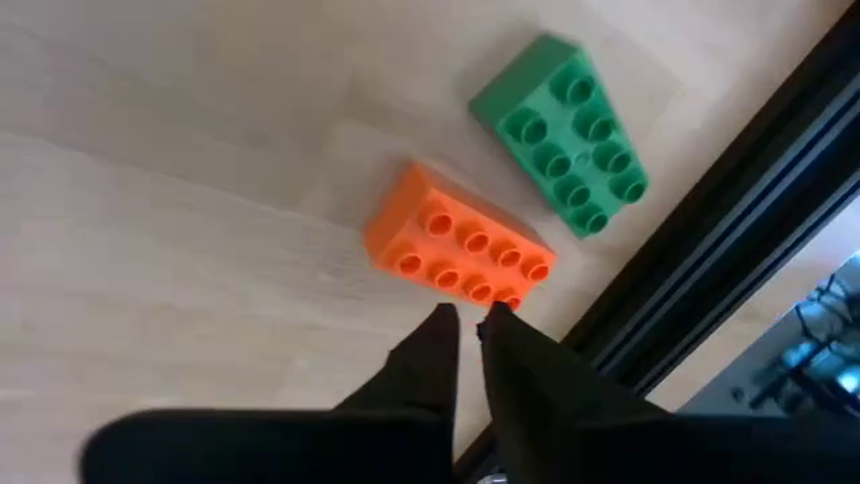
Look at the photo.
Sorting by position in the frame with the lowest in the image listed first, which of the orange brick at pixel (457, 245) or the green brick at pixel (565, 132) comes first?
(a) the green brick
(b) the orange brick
b
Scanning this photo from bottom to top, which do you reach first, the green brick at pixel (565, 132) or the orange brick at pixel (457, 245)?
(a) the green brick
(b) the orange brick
b
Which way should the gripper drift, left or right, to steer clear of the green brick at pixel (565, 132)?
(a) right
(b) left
b
